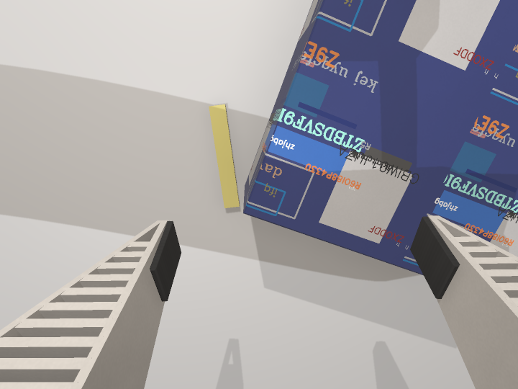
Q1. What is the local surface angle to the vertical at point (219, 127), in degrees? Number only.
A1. 90

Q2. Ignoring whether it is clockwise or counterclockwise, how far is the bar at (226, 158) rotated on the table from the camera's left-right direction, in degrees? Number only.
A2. 83

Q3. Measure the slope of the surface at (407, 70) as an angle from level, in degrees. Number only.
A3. 0

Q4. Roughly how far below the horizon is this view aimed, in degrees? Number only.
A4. 76

